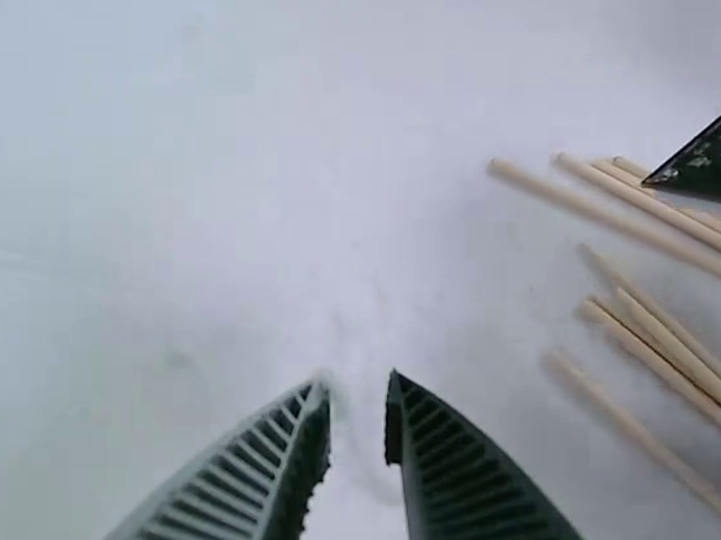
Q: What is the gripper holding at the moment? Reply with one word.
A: Nothing
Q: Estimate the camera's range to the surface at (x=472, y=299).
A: Roughly 0.250m.
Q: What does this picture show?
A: An open gripper with ridged fingers is over a pale surface, with several thin wooden sticks and part of a dark object on the right.
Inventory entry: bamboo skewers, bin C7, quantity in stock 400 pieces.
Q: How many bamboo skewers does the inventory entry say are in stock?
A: The entry lists 400 pieces in stock.
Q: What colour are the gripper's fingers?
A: The gripper's fingers are dark grey or black.
